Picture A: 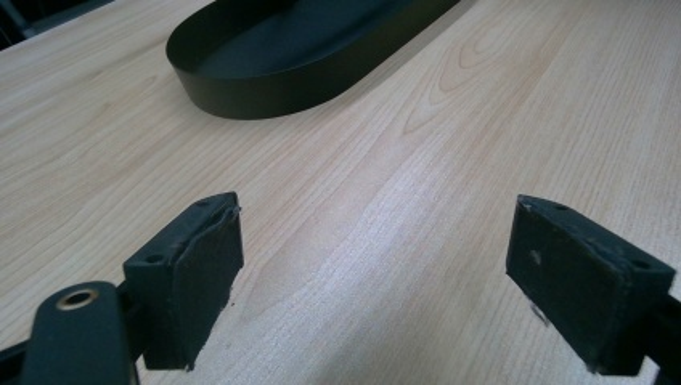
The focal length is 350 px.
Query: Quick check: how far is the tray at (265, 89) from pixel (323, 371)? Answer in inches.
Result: 6.3 inches
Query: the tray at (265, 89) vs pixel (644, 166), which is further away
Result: The tray at (265, 89)
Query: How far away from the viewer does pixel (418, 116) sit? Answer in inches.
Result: 8.2 inches
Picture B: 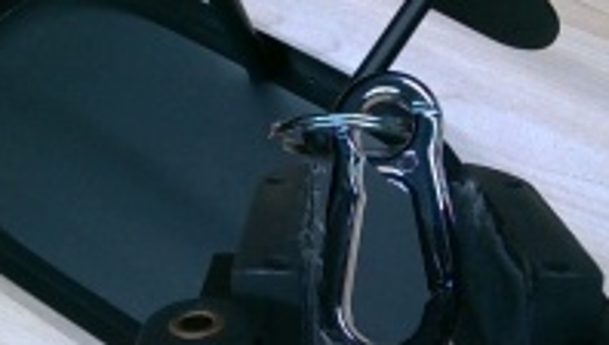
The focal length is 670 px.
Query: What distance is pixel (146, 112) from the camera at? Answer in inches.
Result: 13.5 inches
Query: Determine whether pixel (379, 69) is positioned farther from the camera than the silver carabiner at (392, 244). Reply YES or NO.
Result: NO
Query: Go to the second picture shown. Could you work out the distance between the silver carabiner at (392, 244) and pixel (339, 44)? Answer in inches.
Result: 4.1 inches
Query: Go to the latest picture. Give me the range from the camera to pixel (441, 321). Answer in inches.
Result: 3.7 inches
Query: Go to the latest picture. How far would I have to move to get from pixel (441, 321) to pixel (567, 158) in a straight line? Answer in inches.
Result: 9.4 inches
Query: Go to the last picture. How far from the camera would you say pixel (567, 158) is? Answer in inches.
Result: 12.1 inches
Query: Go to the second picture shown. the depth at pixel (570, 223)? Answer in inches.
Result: 11.8 inches
